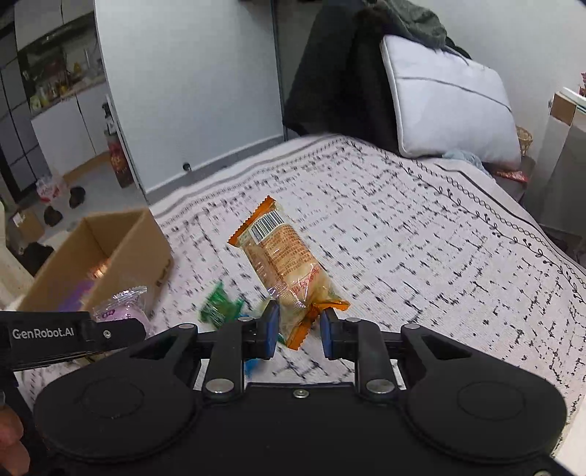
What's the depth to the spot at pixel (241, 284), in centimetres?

32.4 cm

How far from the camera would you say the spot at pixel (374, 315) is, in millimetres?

271 mm

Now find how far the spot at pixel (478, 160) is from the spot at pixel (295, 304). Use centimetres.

48.2 cm

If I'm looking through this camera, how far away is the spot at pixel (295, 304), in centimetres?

13.4 cm

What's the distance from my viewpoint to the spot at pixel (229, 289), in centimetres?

32.1 cm

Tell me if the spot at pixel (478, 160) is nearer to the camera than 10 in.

no

